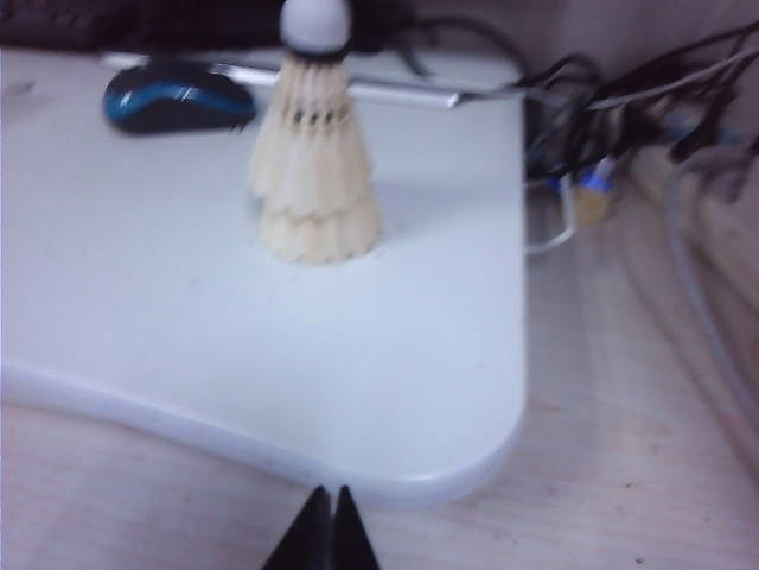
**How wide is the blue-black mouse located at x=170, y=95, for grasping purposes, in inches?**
I'd put it at 1.8 inches.

